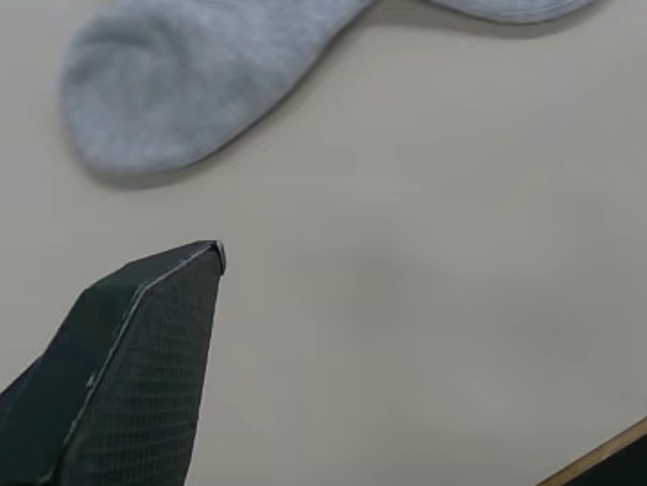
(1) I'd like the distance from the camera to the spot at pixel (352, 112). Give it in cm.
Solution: approximately 17.4 centimeters
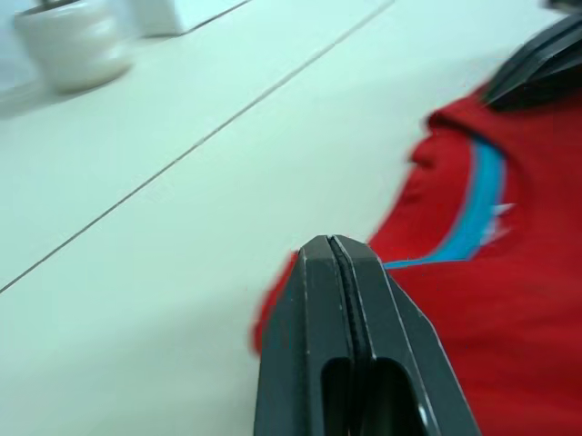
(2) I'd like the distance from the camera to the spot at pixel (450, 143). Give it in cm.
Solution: approximately 17.4 centimeters
